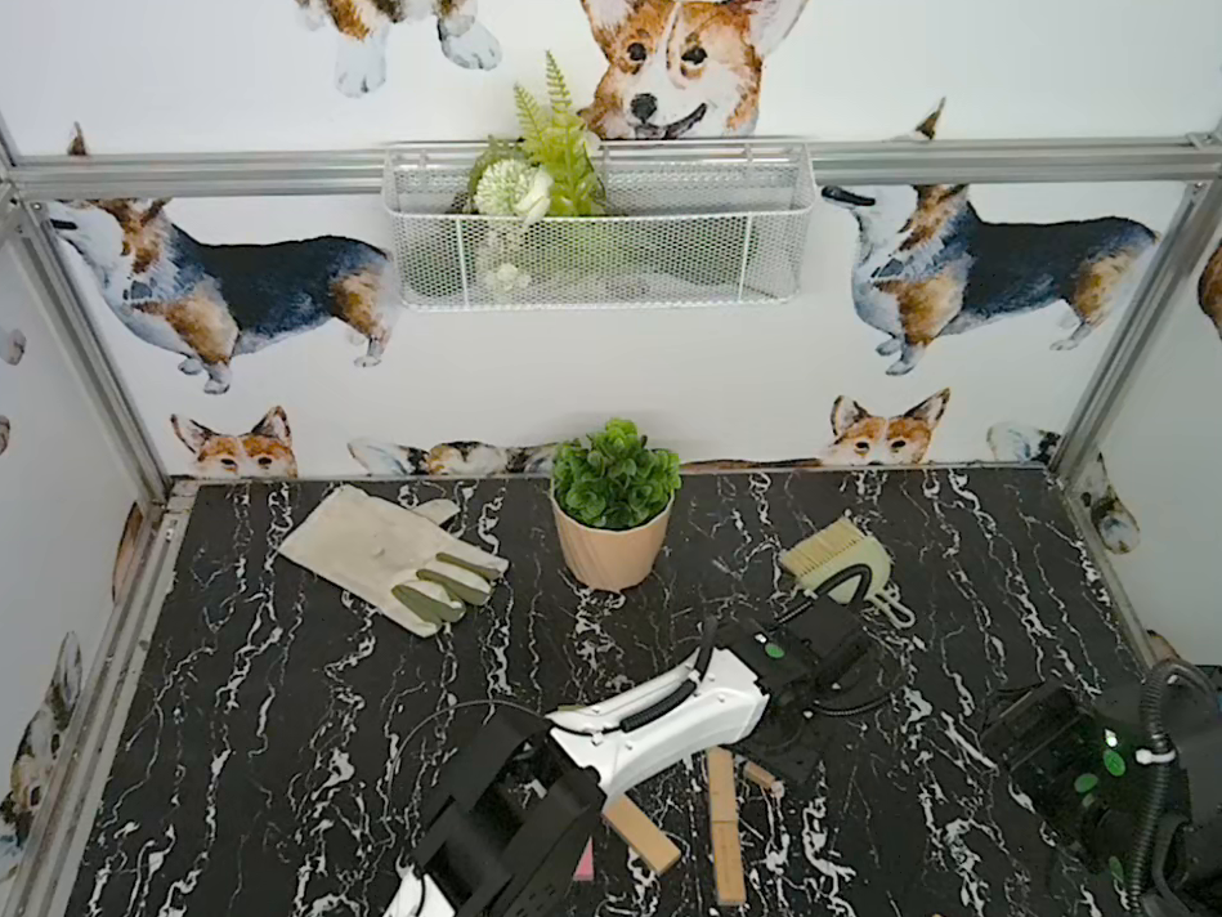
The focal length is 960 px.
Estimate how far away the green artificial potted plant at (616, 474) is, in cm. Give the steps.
Actual size ≈ 14.3 cm
Edges: (550, 474), (681, 474)
Size in the image = 681 - 550 = 131 px
Distance = focal length × actual size / size in the image = 960 × 14.3 / 131 = 104.8 cm
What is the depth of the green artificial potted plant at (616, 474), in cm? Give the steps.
Actual size ≈ 12.0 cm
Edges: (616, 419), (616, 529)
Size in the image = 529 - 419 = 110 px
Distance = focal length × actual size / size in the image = 960 × 12.0 / 110 = 104.7 cm
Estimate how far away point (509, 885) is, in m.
0.596
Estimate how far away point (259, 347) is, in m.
1.124
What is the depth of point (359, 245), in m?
1.022
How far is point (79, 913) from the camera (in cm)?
88.8
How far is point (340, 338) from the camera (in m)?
1.113
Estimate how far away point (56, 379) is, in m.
1.080
